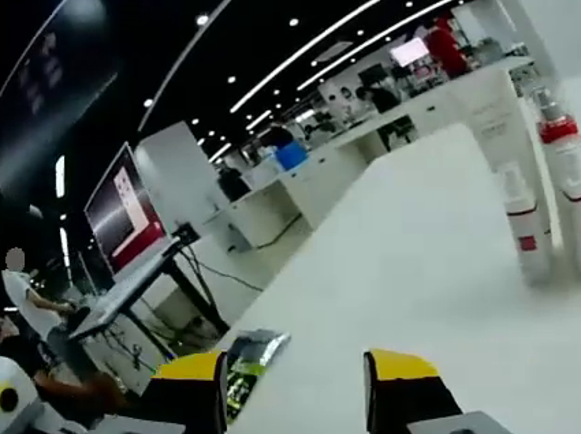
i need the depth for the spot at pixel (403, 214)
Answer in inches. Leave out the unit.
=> 20.5
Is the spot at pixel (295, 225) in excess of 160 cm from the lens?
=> yes
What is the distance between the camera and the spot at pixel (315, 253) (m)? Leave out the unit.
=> 0.614
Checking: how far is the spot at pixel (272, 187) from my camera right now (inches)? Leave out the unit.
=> 157.7
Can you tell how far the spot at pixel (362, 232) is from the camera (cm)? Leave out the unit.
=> 56.2
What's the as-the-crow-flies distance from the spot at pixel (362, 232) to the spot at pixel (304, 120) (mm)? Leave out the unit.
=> 4833
